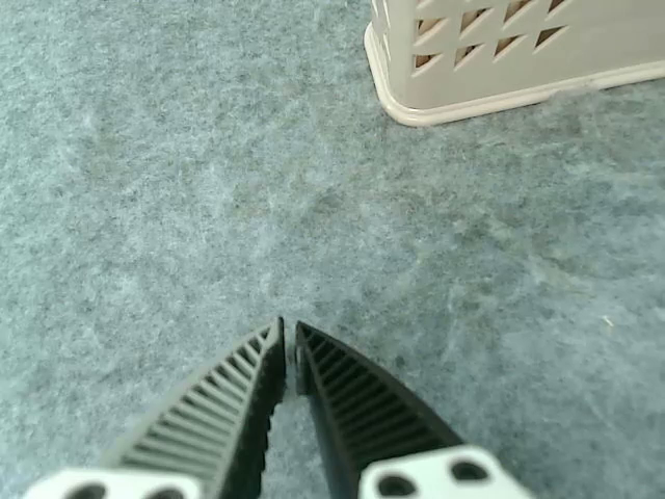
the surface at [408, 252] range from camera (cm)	16.1
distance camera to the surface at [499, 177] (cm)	16.8
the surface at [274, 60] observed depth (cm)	20.3
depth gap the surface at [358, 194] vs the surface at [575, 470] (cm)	3.9
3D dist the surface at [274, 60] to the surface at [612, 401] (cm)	17.5
